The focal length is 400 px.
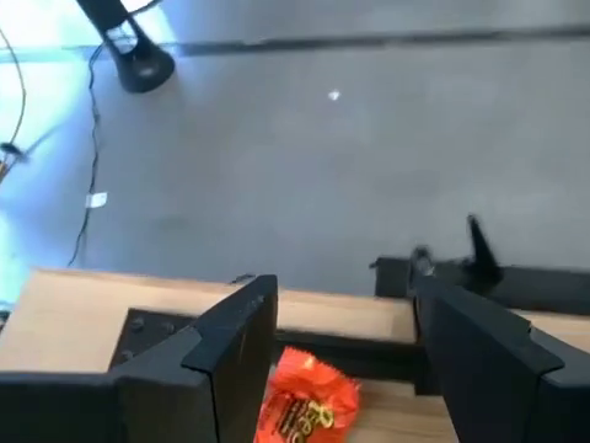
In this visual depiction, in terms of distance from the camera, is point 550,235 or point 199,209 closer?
point 550,235

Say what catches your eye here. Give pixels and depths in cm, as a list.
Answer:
- orange candy [309, 400]: 22.5 cm

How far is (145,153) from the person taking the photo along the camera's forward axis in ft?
5.165

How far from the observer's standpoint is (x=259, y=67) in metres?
1.643

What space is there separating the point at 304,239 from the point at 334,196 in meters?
0.170

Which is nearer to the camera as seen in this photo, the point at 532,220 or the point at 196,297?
the point at 196,297

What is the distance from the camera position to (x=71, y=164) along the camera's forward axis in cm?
168.3

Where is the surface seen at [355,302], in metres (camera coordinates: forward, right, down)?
(0.254, 0.039, 0.052)

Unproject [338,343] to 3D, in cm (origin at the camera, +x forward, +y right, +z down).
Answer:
(22.9, 2.6, 7.1)

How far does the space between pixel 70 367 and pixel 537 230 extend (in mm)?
1085

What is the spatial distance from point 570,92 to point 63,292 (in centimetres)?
141.2

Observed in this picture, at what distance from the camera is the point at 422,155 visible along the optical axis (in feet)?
3.951

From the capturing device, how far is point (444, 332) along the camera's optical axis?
3.39 inches

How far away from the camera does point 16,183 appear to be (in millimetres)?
1696

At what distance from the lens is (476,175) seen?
112.3 centimetres

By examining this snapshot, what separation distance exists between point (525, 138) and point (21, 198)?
1853mm

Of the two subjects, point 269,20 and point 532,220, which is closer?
point 532,220

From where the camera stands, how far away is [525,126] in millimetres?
1153
